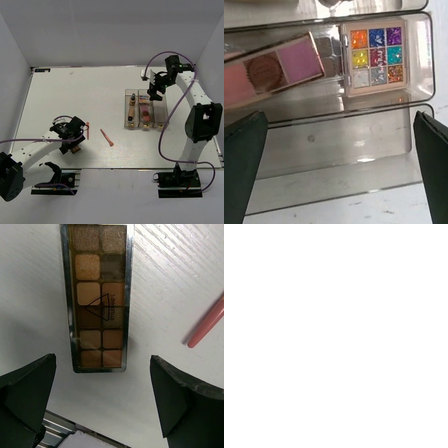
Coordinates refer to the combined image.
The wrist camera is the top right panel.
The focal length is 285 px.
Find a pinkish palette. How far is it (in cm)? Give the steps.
Location: (265, 70)
Endpoints: (255, 49), (272, 94)
Size in pixels = √((272 - 255)² + (94 - 49)²) = 48 px
Actual size ≈ 4.4 cm
Distance from the camera = focal length · actual size / size in pixels = 285 · 4.4 / 48 = 26.1 cm
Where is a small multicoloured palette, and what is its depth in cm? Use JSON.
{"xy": [373, 57], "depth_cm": 28.2}
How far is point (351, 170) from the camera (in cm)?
32.2
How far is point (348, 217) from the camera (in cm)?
33.4
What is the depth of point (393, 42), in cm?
28.7
